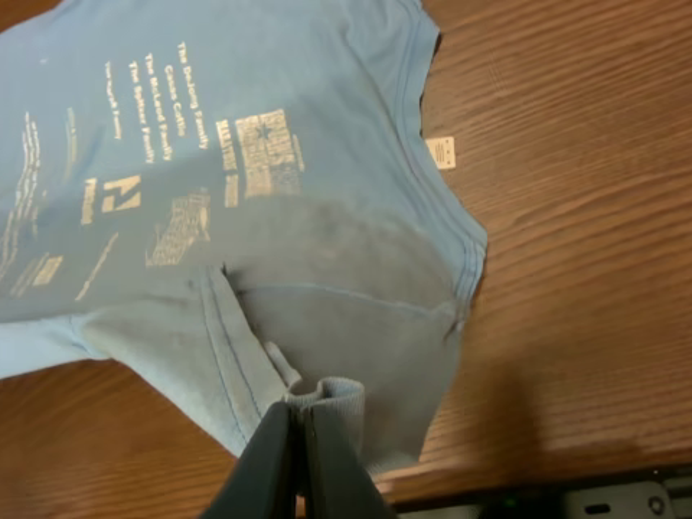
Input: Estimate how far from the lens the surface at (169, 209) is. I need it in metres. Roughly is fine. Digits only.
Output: 0.44
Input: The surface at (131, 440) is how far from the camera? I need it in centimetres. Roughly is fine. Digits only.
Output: 46
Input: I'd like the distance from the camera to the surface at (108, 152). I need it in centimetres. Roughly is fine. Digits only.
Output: 46
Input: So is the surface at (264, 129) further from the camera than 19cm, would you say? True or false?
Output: True.
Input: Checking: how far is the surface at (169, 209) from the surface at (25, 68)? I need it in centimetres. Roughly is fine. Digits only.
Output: 26
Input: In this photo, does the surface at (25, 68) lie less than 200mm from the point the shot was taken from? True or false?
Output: False.
